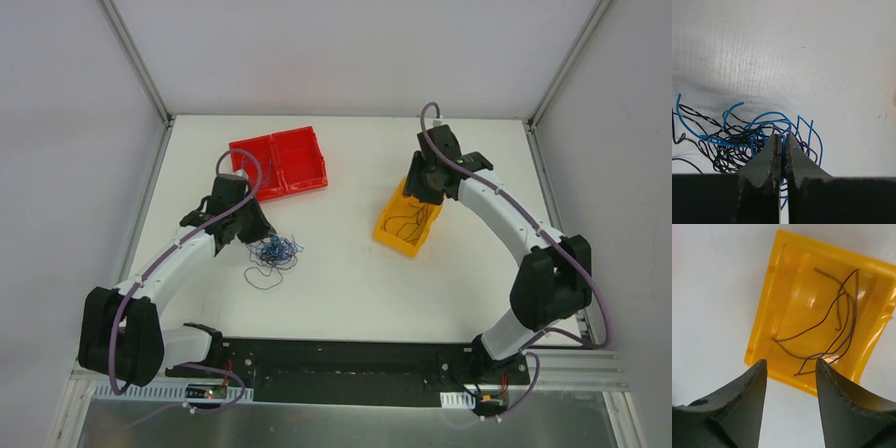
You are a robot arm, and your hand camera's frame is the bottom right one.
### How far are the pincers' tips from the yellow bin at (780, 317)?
12.6 cm

